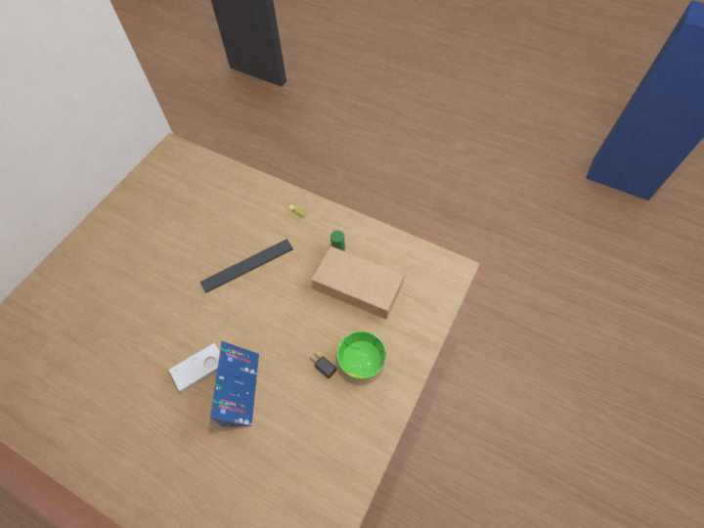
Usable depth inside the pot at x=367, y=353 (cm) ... 4
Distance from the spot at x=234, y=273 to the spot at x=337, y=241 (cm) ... 27
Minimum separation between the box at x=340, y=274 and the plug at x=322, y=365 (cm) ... 14
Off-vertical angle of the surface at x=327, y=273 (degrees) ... 90
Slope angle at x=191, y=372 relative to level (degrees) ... 0
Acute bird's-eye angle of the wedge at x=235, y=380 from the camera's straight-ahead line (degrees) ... 2
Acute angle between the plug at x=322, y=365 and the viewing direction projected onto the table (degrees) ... 47
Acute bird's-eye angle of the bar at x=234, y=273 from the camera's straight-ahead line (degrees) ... 61
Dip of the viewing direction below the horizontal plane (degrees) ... 60
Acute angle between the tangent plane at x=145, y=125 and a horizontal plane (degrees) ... 90
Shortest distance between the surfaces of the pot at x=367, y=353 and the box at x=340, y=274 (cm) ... 6
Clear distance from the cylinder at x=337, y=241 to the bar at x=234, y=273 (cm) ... 10
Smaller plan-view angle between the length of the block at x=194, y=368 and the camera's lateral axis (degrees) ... 34
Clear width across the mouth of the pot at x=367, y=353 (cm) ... 10
